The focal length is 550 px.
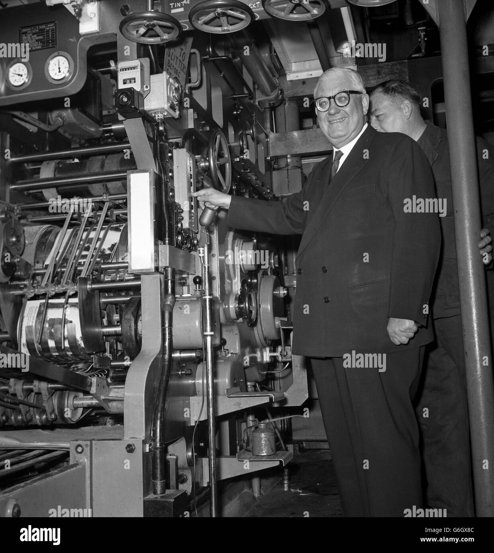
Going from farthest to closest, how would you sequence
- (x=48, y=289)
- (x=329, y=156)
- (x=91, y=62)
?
(x=91, y=62)
(x=48, y=289)
(x=329, y=156)

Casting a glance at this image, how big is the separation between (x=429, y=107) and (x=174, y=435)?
9.31 ft

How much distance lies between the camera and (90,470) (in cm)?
257

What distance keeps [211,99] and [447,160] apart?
1.65m

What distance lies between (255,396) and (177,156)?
4.62 feet

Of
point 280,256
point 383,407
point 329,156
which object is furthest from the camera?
point 280,256

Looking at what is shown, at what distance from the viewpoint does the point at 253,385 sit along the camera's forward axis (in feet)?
12.8

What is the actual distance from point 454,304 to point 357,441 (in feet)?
2.96

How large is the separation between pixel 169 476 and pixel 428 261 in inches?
62.5

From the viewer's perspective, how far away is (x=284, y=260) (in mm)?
5277

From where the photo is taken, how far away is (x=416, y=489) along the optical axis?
6.99ft

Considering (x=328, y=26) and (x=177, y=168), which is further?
(x=328, y=26)

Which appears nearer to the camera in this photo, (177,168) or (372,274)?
(372,274)

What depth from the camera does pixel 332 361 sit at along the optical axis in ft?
7.68

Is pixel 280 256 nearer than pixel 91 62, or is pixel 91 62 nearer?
pixel 91 62

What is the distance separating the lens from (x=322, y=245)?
2309 millimetres

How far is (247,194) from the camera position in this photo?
4363mm

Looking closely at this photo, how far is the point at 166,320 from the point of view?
276cm

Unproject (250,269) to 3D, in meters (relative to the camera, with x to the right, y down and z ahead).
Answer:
(0.02, -0.05, 3.79)

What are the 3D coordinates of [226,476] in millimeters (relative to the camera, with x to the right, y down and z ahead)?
(-116, 1160, 3201)

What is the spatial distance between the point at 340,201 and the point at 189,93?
139 cm

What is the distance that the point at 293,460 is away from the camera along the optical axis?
5035 millimetres

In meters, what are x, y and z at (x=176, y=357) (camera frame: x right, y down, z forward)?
(-0.38, 0.44, 3.01)
